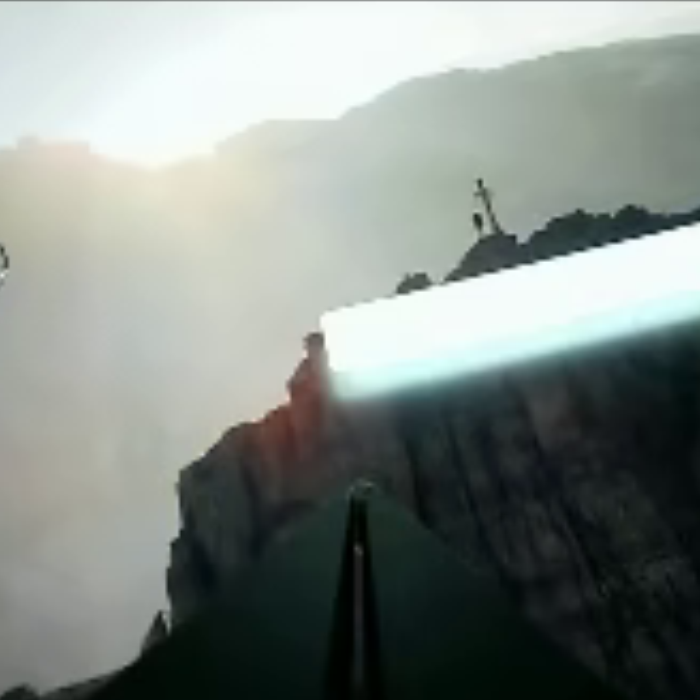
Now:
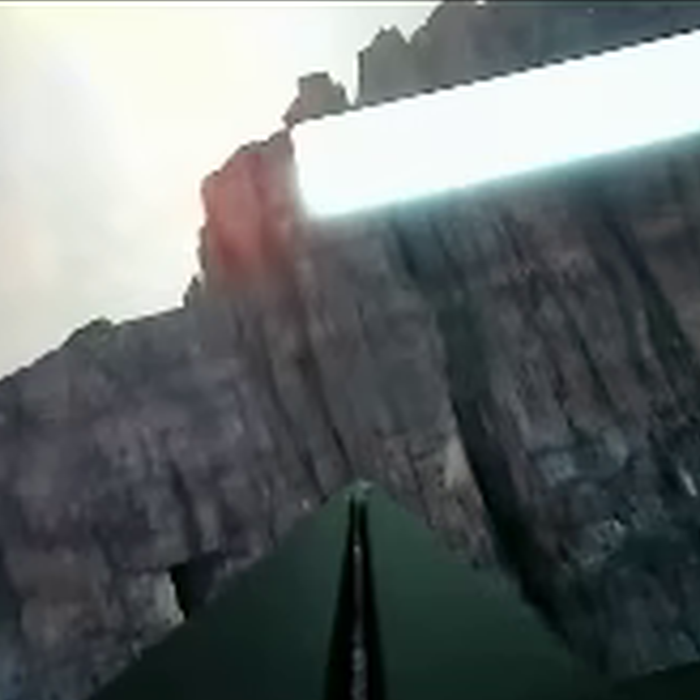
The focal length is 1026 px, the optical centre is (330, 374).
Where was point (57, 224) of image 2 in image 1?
[125, 420]
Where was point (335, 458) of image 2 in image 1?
hidden
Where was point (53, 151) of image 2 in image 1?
[122, 357]
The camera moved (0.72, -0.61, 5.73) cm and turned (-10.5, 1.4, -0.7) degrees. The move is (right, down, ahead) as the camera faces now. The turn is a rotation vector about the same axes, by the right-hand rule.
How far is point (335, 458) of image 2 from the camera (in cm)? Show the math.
In image 1: hidden, so can't triangulate
Depth by eye ≈ 46.6 cm
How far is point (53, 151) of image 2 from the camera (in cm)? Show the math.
In image 1: (122, 357)
Lens distortion: small
Corrected for the turn = (122, 357) rotated by (10.5, -1.4, 0.7) degrees = (93, 163)
Disparity in x = 93 - 53 = 40 px
Pixels from centre = 93 - 330 = -237 px
Depth = (focal length · move right - pixels from centre · move ahead) / disparity = (1026 · 0.72 - (-237) · 5.73) / 40 = (738.72 - (-1358.01)) / 40 = 2096.73 / 40 = 52.4 cm
